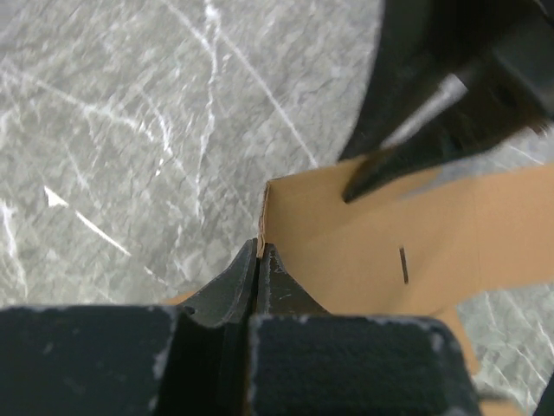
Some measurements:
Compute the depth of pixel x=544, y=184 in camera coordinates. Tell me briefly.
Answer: In this image, the depth of pixel x=544, y=184 is roughly 27.8 cm.
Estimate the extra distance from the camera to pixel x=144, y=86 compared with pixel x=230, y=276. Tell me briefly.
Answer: Seen from the camera, pixel x=144, y=86 lies further off than pixel x=230, y=276 by about 21.6 cm.
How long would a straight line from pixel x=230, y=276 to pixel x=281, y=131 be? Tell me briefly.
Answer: In the real scene, pixel x=230, y=276 and pixel x=281, y=131 are separated by 22.9 cm, point to point.
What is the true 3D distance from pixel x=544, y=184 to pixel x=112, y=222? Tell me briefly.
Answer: Pixel x=544, y=184 and pixel x=112, y=222 sit about 36.2 cm from each other.
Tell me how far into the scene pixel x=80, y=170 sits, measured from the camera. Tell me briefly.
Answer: Pixel x=80, y=170 sits 29.5 cm from the camera.
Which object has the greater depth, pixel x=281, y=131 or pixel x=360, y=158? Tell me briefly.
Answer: When pixel x=281, y=131 and pixel x=360, y=158 are compared by camera distance, the farther is pixel x=281, y=131.
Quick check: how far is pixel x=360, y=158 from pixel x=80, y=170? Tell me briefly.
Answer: Measured point to point, pixel x=360, y=158 and pixel x=80, y=170 are 25.0 cm apart.
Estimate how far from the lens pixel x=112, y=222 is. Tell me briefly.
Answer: The z-distance from the camera to pixel x=112, y=222 is 28.5 cm.
